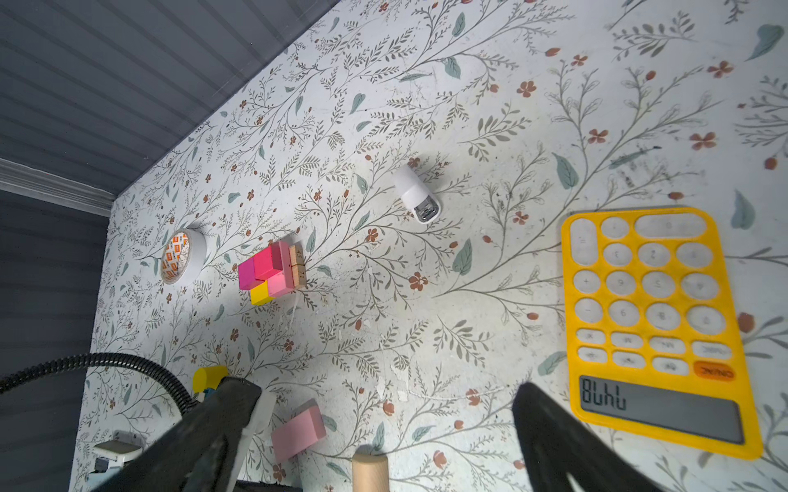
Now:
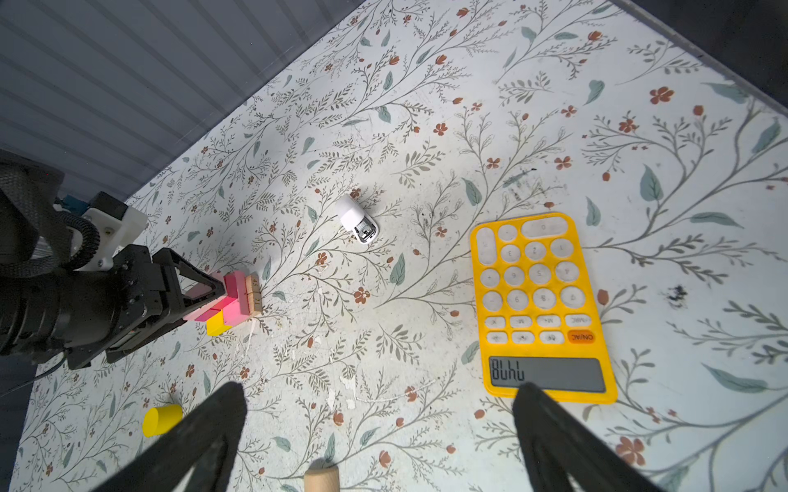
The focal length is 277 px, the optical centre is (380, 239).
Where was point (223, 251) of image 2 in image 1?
[265, 217]
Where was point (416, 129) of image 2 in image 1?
[494, 88]
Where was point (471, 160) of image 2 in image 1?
[566, 131]
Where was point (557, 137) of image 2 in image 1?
[697, 105]
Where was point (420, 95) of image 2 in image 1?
[501, 44]
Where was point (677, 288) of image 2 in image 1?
out of view
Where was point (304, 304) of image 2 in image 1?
[352, 283]
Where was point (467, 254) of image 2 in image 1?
[553, 248]
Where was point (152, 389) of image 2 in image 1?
[199, 347]
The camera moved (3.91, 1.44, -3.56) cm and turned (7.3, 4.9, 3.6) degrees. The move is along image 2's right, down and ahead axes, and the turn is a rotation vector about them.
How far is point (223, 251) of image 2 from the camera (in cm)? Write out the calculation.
In image 1: (265, 217)
Lens distortion: small
Corrected for the turn = (265, 217) rotated by (-7.3, -4.9, -3.6) degrees = (236, 260)
Shift in x = 236 − 223 = 13 px
Pixels from centre = 236 − 380 = -144 px
Depth = (focal length × move right − pixels from centre × move ahead) / shift = (277 × 3.91 − (-144) × (-3.56)) / 13 = (1083.07 − 512.64) / 13 = 570.43 / 13 = 43.9 cm
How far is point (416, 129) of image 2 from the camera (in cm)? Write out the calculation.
In image 1: (494, 88)
Lens distortion: small, but non-square pixels can throw off triangulation
Depth by eye ≈ 35.0 cm
